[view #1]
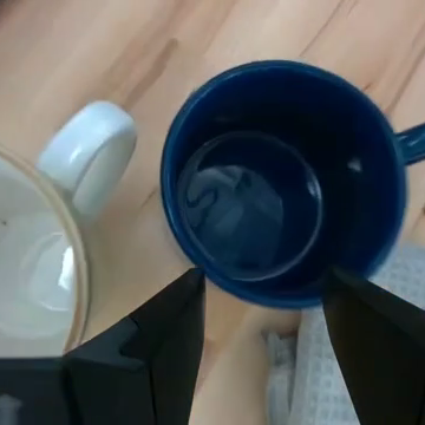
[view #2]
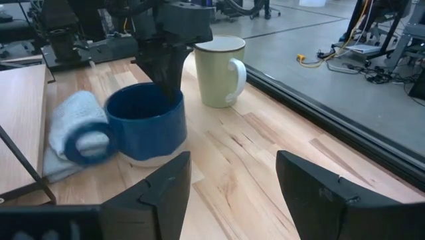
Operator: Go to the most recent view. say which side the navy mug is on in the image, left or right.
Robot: Left
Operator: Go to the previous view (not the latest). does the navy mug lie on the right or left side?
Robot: Right
